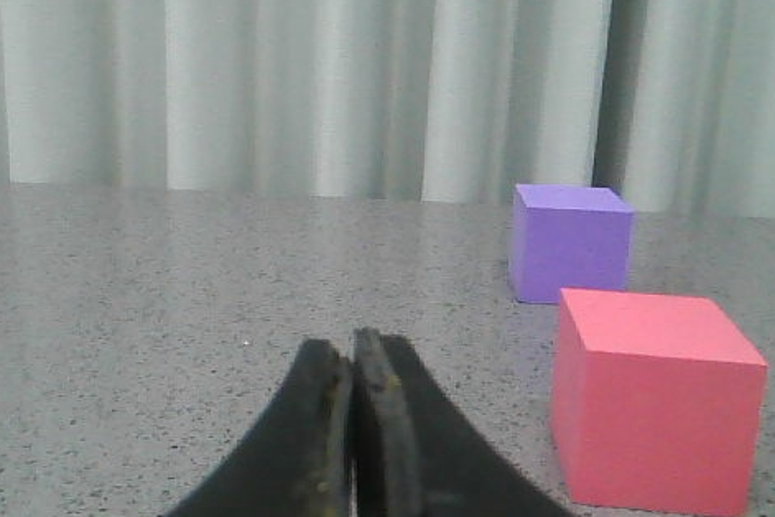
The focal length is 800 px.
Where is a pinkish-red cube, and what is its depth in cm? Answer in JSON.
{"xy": [657, 400], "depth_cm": 28.0}
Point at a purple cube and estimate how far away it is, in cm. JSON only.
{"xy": [571, 242], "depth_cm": 47.4}
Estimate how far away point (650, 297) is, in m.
0.328
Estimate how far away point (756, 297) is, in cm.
50.7
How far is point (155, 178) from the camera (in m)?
0.750
